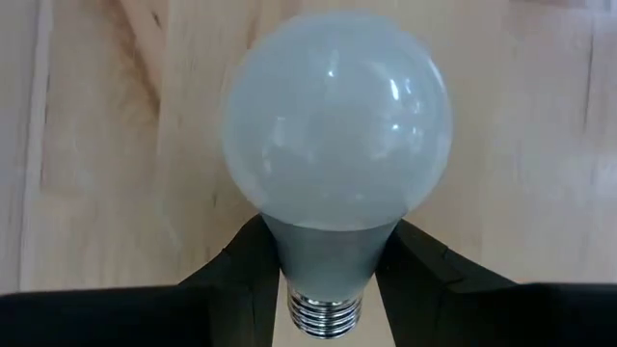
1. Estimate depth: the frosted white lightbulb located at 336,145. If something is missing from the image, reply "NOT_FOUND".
roughly 73 millimeters
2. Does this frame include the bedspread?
no
